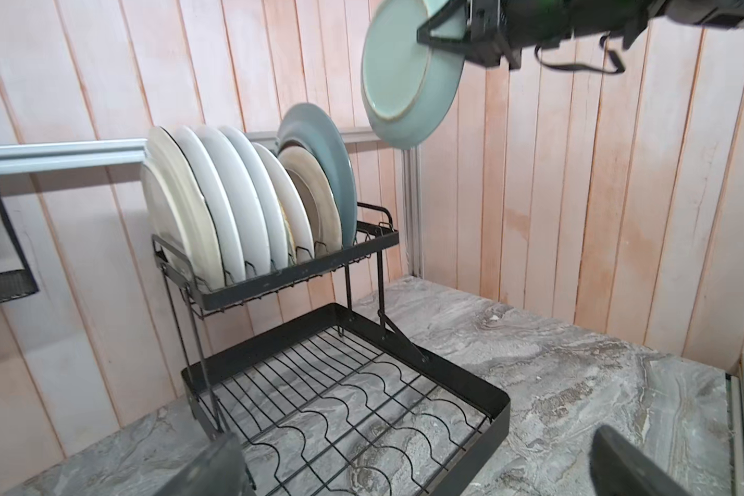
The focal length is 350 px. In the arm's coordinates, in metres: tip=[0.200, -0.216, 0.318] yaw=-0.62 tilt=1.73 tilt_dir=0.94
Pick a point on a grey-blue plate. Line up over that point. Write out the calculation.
Grey-blue plate: pixel (327, 152)
Where the gripper would land: below the image
Error right in the image: about -0.103 m
Error up in the image: about 0.378 m
Image right, in the arm's axes = (cos(yaw), sin(yaw)) = (cos(-0.62), sin(-0.62)) = (0.814, -0.581)
Image up, in the arm's axes = (-sin(yaw), cos(yaw)) = (0.581, 0.814)
Move = error right * image right + error up * image up = -0.103 * (0.814, -0.581) + 0.378 * (0.581, 0.814) = (0.136, 0.368) m
New position = tip + move = (0.200, -0.216) + (0.136, 0.368) = (0.336, 0.152) m
Distance to move = sqrt(0.136^2 + 0.368^2) = 0.392 m
Lined up before the move (within 0.02 m)? 0.392 >= 0.02, so no
